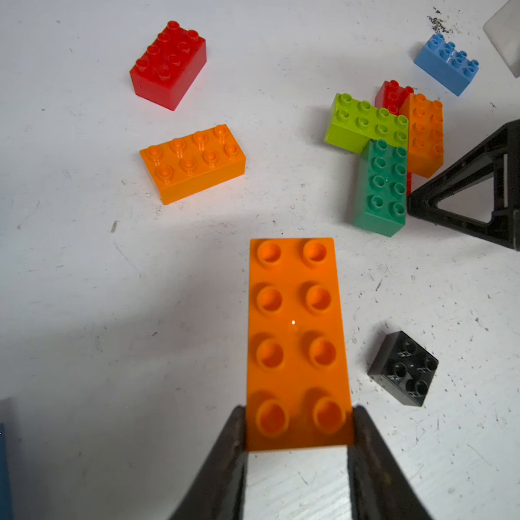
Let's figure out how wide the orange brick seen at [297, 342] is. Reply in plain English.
About 30 millimeters, judging by the image.
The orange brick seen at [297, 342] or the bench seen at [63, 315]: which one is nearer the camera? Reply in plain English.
The orange brick sits closer.
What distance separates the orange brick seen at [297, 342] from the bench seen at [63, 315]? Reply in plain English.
I get 153 millimeters.
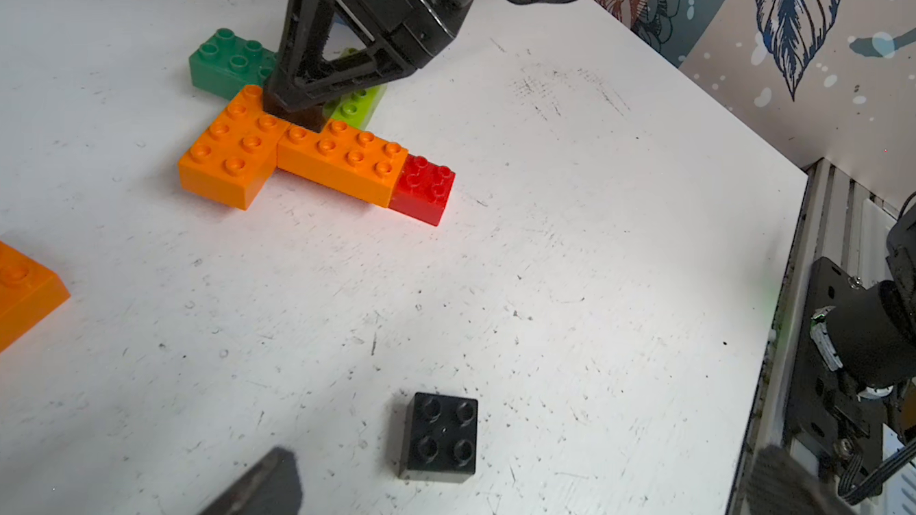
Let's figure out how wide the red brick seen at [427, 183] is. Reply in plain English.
About 31 millimeters, judging by the image.
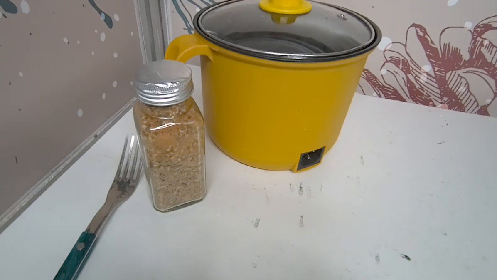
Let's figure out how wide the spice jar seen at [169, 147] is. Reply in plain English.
About 49 millimeters, judging by the image.
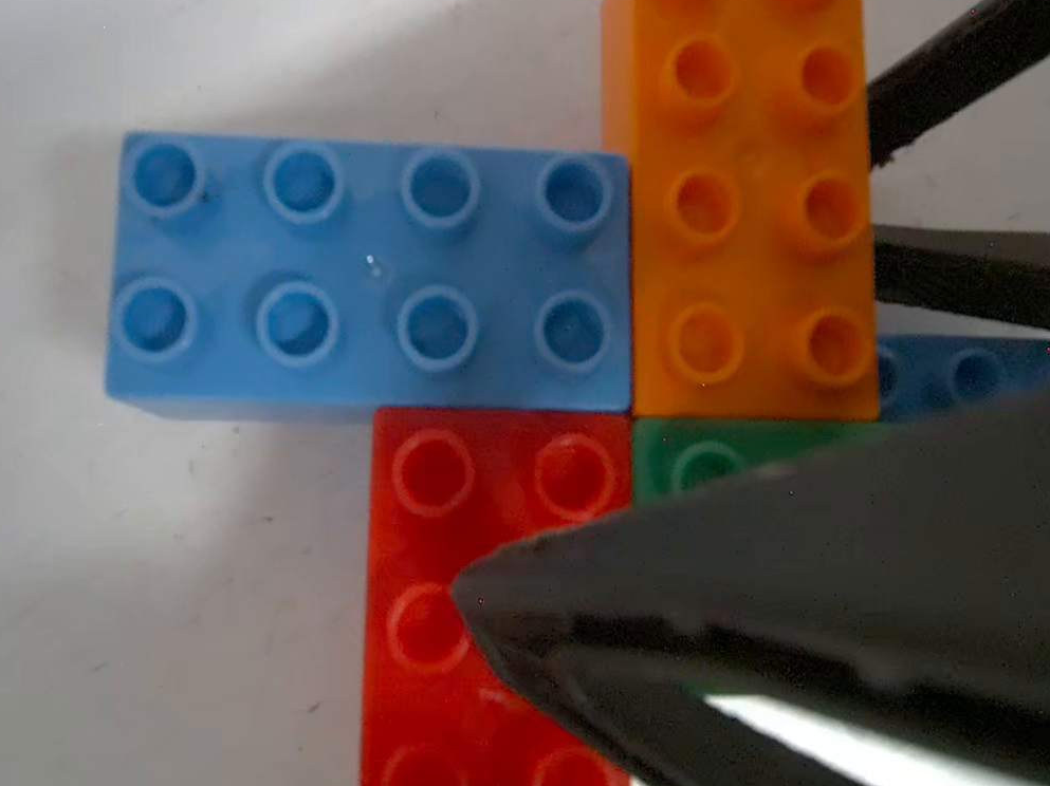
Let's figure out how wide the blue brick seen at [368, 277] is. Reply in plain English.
About 32 millimeters, judging by the image.
